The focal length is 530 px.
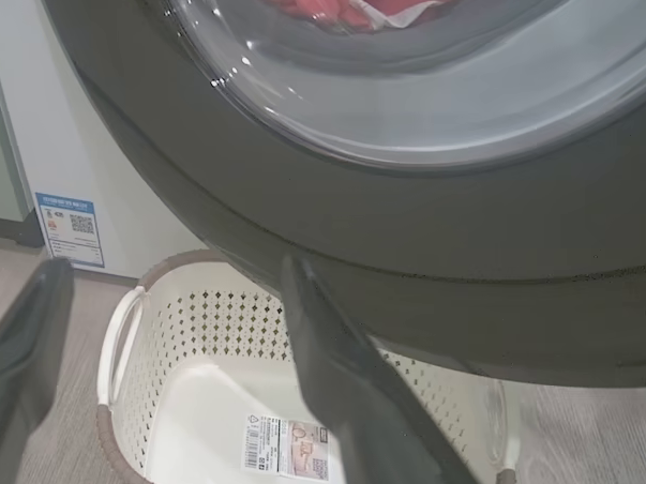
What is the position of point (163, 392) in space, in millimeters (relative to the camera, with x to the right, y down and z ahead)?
(-170, 164, 549)

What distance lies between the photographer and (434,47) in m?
0.436

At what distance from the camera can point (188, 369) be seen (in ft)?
1.892

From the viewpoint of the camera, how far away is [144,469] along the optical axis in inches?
19.30

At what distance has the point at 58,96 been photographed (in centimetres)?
45.0

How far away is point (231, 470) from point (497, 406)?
25.2 centimetres

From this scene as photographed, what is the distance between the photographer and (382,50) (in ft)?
1.451

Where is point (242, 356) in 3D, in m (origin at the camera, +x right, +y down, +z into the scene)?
(-0.090, 0.129, 0.593)

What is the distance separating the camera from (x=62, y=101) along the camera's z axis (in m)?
0.453

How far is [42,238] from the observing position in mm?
647

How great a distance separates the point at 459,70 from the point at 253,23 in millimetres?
164

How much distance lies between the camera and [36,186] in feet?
1.733

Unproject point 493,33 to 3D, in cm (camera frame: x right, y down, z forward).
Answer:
(12.3, -15.5, 42.7)

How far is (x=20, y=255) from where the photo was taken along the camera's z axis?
2.180 feet
